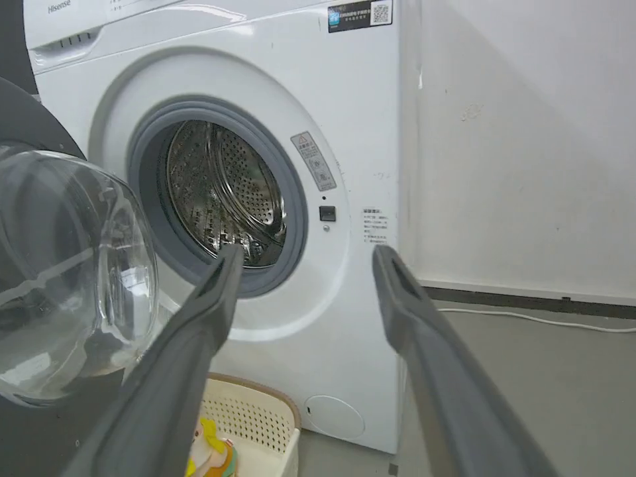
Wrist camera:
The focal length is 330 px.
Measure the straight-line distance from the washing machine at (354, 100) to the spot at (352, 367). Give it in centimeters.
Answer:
That's roughly 39.8 centimeters.
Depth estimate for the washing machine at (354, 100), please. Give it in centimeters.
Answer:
It's roughly 35.9 centimeters from the lens.
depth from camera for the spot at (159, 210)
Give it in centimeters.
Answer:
60.8 centimeters, roughly.
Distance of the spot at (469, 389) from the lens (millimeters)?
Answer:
The spot at (469, 389) sits about 66 millimeters away.
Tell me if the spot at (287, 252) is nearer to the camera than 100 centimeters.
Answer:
Yes.
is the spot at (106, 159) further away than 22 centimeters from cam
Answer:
Yes.
